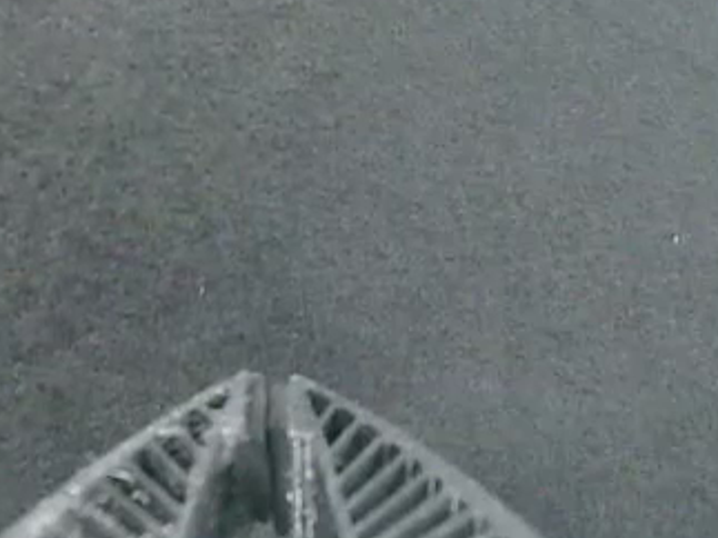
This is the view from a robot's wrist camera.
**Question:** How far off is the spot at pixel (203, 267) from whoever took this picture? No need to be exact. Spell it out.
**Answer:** Twenty-one centimetres

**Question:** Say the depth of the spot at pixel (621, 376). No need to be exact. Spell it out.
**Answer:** Twenty-two centimetres

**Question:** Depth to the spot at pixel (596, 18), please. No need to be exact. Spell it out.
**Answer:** Twenty-eight centimetres

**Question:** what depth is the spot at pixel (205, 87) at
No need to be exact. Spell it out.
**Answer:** Twenty-four centimetres

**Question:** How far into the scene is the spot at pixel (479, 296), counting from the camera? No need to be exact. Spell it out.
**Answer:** Twenty-two centimetres

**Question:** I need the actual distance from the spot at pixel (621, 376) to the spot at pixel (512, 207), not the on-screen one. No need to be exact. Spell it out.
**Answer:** Five centimetres

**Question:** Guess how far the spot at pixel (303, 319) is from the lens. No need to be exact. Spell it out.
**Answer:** Twenty-one centimetres

